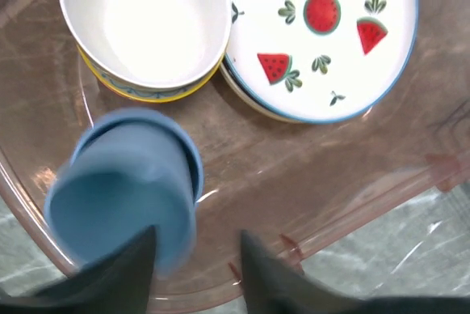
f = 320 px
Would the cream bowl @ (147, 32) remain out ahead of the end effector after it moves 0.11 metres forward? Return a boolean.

true

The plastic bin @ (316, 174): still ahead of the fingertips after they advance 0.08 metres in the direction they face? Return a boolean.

true

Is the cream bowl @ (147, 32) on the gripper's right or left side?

left

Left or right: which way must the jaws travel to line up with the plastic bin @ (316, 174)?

right

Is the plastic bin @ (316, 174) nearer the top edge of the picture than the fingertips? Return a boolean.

true

